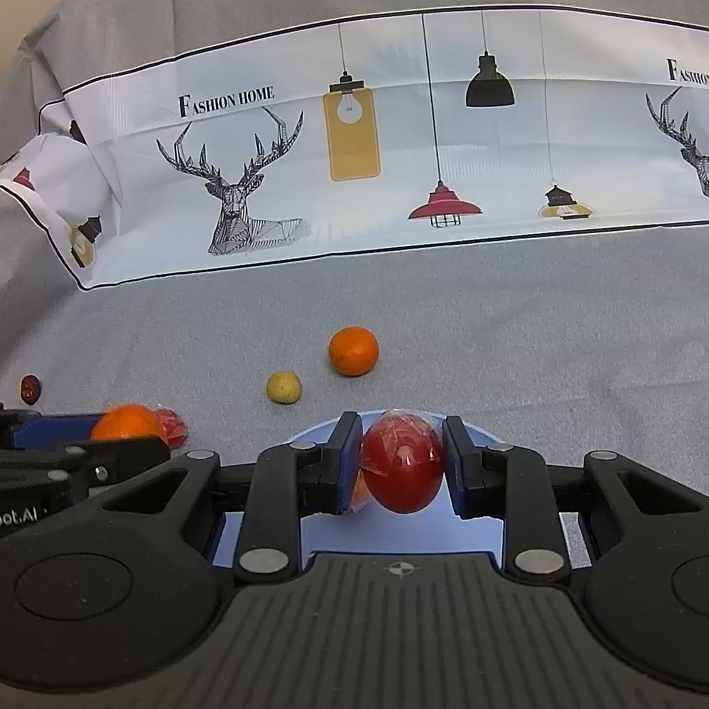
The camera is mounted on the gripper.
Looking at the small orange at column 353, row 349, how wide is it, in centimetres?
3.9 centimetres
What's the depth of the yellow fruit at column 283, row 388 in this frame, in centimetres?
34.2 centimetres
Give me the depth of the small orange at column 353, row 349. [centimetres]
35.4 centimetres
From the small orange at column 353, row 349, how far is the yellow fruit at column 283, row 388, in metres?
0.061 metres
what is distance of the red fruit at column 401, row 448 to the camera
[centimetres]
12.6 centimetres
